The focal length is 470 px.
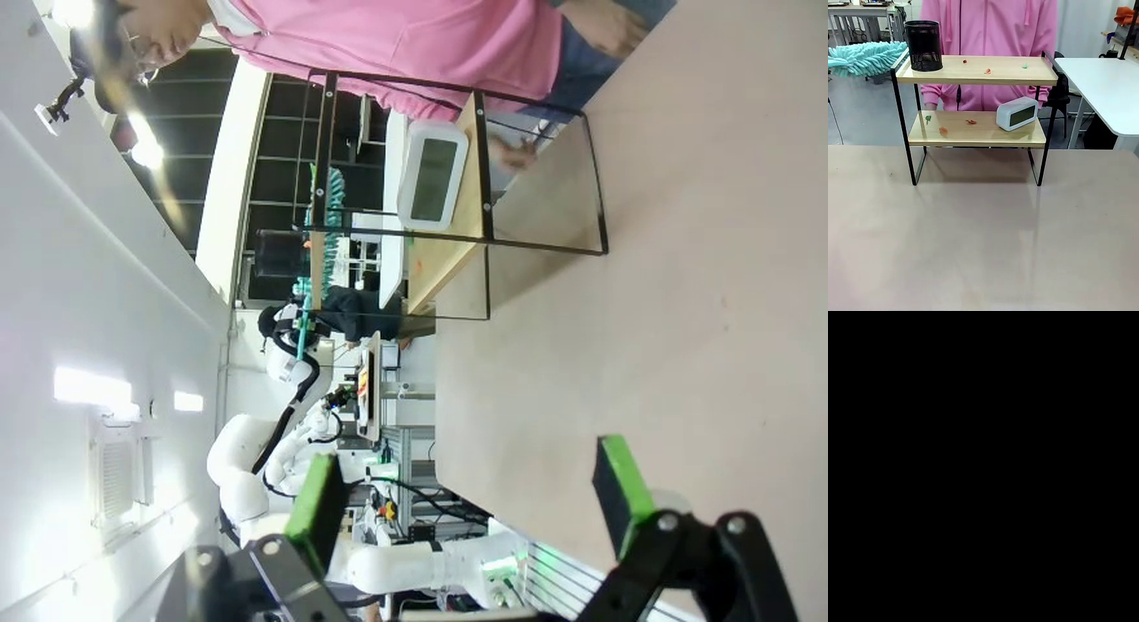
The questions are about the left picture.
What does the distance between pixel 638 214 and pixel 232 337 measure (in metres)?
5.423

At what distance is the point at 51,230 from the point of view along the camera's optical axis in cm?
193.0

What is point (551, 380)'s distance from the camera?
641mm

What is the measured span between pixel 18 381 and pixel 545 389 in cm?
225.9

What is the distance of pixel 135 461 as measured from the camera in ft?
9.734

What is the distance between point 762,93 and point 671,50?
0.147 metres

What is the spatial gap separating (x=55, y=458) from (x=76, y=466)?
22.1 cm

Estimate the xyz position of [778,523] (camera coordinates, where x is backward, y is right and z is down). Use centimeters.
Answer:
(-25.1, 28.1, 14.8)

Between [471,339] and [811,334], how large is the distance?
760mm

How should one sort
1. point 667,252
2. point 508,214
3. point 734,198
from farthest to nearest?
point 508,214
point 667,252
point 734,198

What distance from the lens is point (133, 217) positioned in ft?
9.696

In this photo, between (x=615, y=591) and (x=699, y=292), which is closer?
(x=615, y=591)

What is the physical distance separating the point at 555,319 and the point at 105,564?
120.43 inches

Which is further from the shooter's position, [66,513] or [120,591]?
[120,591]

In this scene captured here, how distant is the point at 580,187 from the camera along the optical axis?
57.9 centimetres

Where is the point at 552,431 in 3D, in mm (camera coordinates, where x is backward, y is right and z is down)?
(-628, 206, 147)

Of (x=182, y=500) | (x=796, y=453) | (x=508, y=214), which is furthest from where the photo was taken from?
(x=182, y=500)

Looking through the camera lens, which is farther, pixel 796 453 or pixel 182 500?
pixel 182 500

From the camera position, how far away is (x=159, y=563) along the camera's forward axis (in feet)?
10.364

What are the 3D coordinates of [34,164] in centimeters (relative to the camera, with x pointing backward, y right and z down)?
(-167.0, -179.4, -77.4)

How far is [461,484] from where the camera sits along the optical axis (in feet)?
3.234

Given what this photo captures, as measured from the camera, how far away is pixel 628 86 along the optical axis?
1.527ft

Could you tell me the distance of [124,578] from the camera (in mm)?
2484
